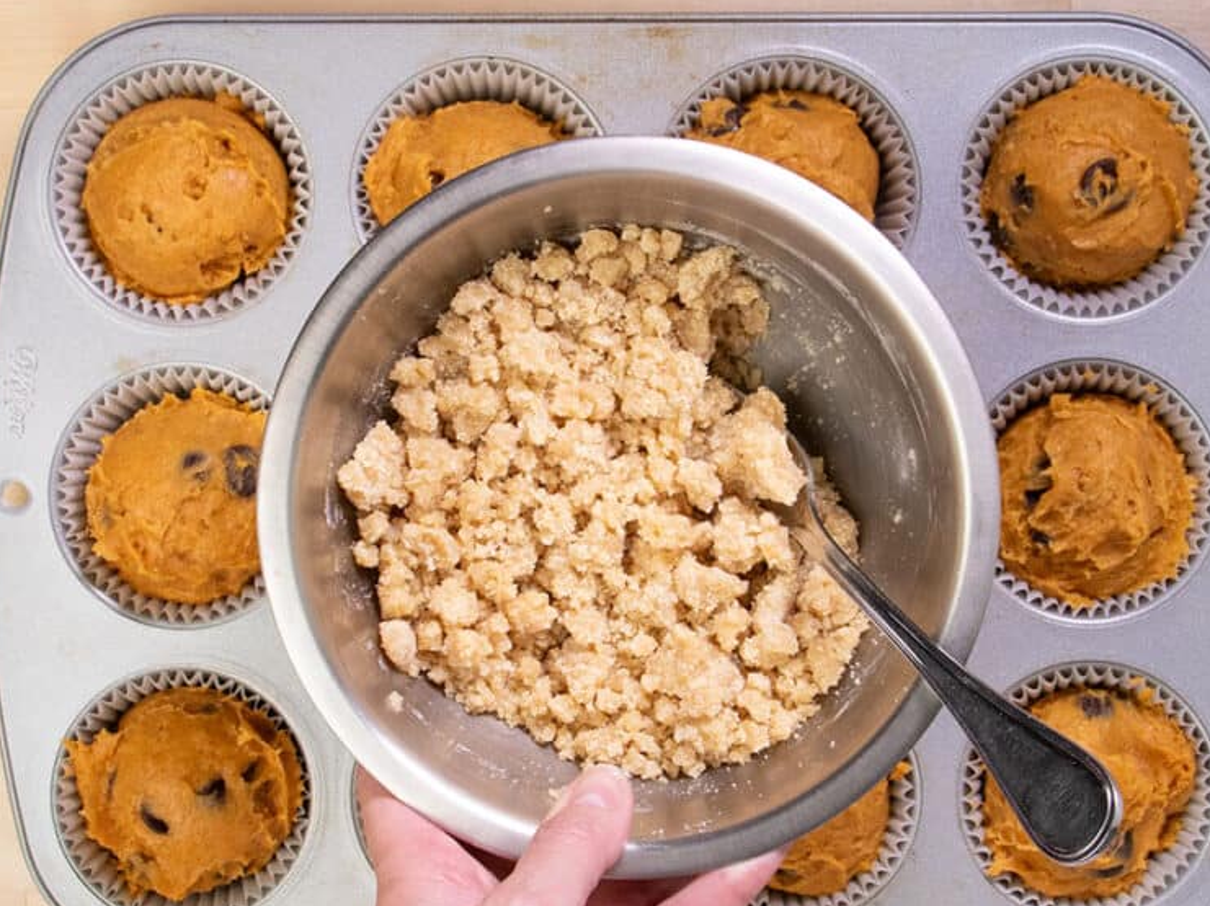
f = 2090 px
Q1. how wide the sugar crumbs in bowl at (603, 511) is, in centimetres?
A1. 13.6 centimetres

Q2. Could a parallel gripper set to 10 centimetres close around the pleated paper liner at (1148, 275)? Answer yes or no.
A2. yes

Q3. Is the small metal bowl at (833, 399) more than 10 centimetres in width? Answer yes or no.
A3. yes

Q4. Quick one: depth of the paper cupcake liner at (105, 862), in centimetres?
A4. 60.5 centimetres

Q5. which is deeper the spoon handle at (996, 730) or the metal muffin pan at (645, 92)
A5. the metal muffin pan

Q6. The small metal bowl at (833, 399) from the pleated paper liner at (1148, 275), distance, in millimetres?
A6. 124 millimetres

